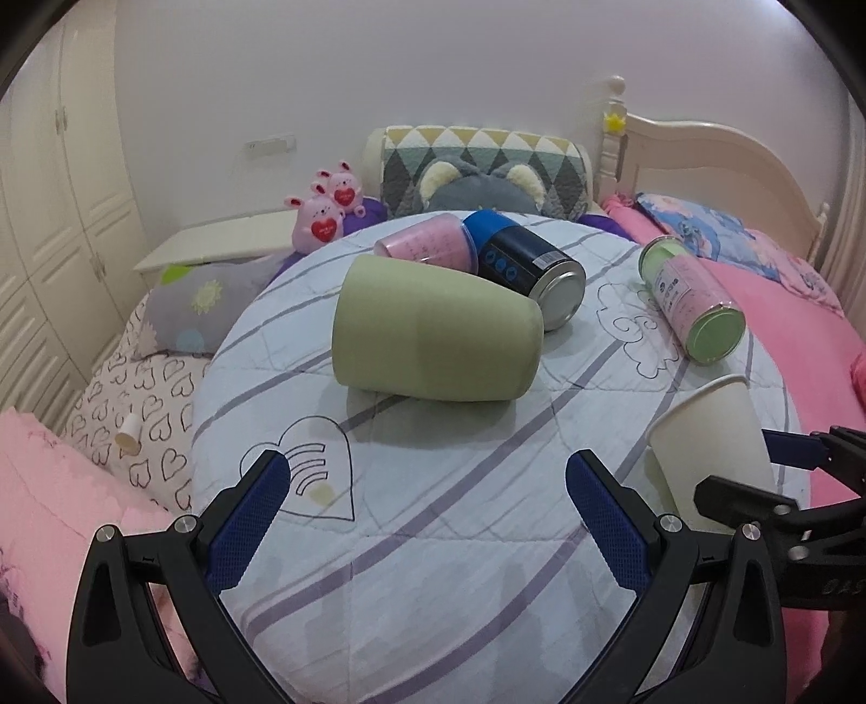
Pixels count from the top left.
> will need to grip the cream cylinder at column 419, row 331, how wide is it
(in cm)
7.0 cm.
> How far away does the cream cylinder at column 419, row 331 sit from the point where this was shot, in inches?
6.3 in.
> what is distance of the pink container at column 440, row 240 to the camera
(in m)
0.252 m.
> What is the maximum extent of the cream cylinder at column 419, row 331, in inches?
4.1 in.
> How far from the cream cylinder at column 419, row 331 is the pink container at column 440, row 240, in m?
0.123 m.
